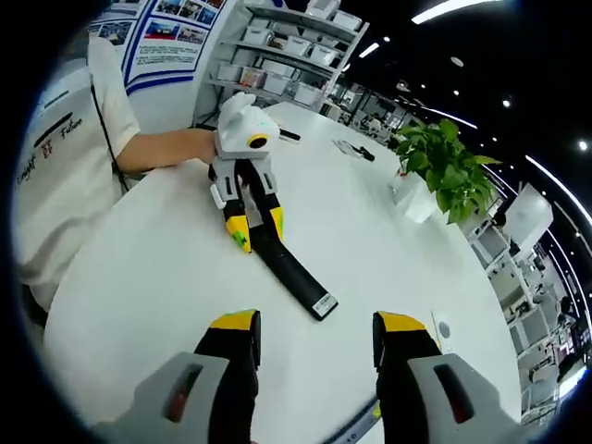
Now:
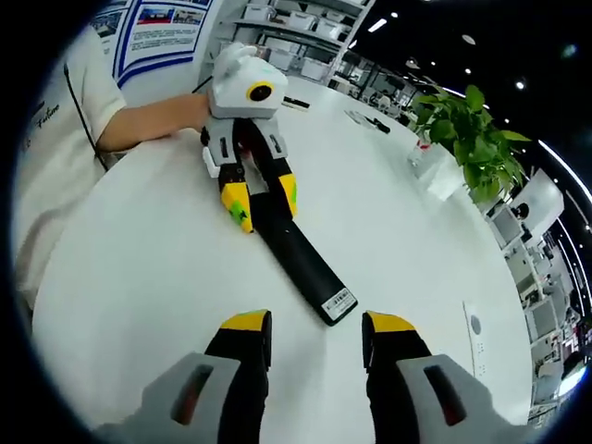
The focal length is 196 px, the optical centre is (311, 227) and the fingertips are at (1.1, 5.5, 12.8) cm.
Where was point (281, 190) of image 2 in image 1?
[272, 220]
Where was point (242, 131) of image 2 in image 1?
[242, 168]
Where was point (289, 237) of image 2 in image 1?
[284, 259]
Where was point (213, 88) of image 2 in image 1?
[218, 132]
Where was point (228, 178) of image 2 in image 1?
[231, 211]
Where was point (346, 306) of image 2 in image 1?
[329, 306]
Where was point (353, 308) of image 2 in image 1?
[335, 307]
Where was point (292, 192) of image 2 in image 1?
[281, 221]
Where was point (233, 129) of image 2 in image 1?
[235, 167]
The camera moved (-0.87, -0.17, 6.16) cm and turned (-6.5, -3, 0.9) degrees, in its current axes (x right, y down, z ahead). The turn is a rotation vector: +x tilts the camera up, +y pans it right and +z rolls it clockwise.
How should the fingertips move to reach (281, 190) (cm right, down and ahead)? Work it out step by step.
Same point in image 1: (272, 220)
Lens distortion: small
Without the rotation = (272, 220) rotated by (6.5, 3, -0.9) degrees = (282, 198)
Disparity in y = 198 - 190 = 8 px, too small to triangulate
Estimated depth ~ 19.8 cm
Right of the camera ~ -3.1 cm
Down from the camera ~ -3.9 cm
From the fingertips = (right, down, depth) - fingertips = (-3.1, -3.9, 19.8) - (1.1, 5.5, 12.8) = (-4.2, -9.4, 7.0) cm
Between the fingers? no
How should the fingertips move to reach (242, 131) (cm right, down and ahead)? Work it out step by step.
Same point in image 1: (242, 168)
Lens distortion: too large to triangulate
Estimated depth ~ 20.9 cm
Right of the camera ~ -8.5 cm
Down from the camera ~ -11.8 cm
From the fingertips = (right, down, depth) - fingertips = (-8.5, -11.8, 20.9) - (1.1, 5.5, 12.8) = (-9.6, -17.3, 8.1) cm
Between the fingers? no
